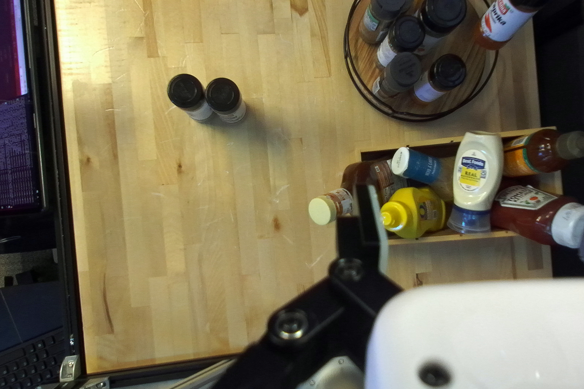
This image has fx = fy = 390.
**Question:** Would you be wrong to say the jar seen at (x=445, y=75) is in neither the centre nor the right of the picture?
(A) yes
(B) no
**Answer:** A

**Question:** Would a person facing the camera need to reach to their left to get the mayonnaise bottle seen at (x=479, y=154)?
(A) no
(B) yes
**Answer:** B

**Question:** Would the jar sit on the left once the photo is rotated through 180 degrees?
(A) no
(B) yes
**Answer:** B

